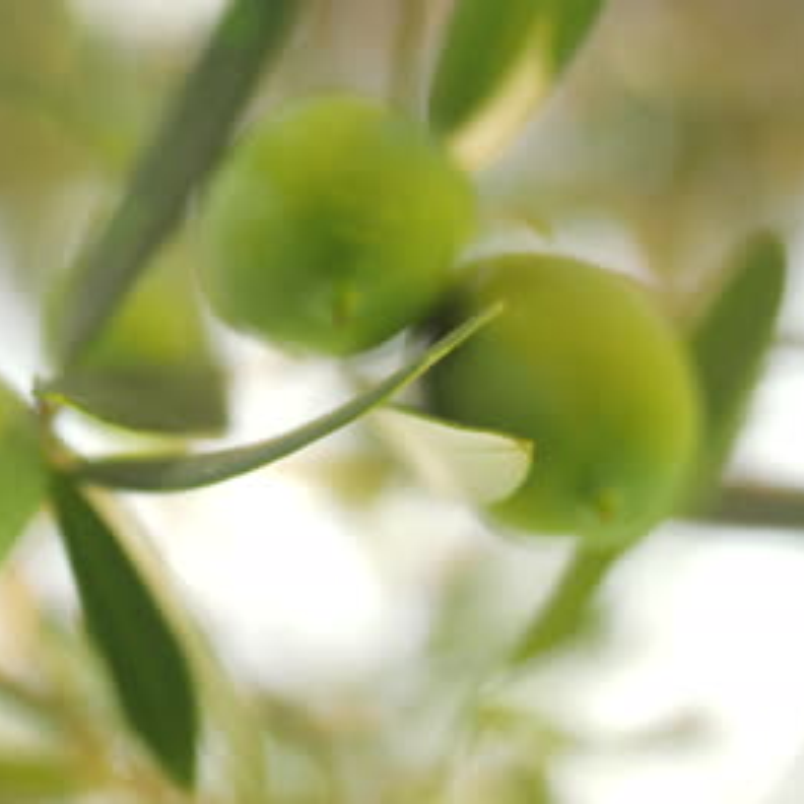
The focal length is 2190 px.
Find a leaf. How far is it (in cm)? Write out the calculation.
Location: (266, 449)
Opposite edges: (92, 482), (500, 309)
Span in the image = sqrt((500 - 92)**2 + (482 - 309)**2) = 443 px
Physical span ~ 2.5 cm
Depth = focal length * physical span / span in the image = 2190 * 2.5 / 443 = 12.4 cm
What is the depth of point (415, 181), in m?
0.13
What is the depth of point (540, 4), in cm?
13.8
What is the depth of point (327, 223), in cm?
13.1
